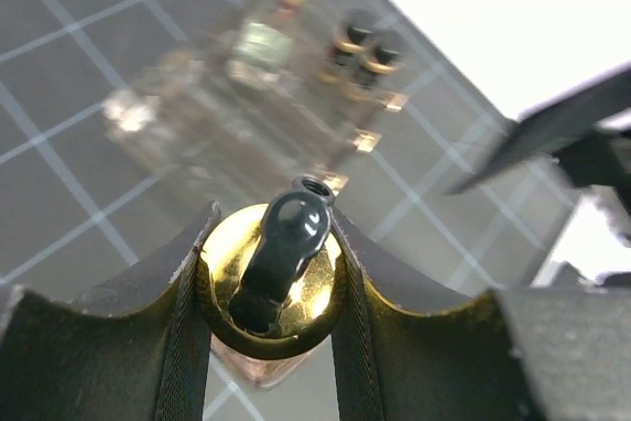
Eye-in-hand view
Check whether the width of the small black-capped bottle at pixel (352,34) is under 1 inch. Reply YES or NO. NO
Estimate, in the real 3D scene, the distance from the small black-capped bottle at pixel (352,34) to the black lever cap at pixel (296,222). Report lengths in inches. approximately 18.5 inches
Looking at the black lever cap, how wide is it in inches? approximately 0.4 inches
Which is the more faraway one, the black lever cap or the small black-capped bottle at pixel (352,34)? the small black-capped bottle
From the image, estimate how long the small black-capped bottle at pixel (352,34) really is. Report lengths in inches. approximately 4.2 inches
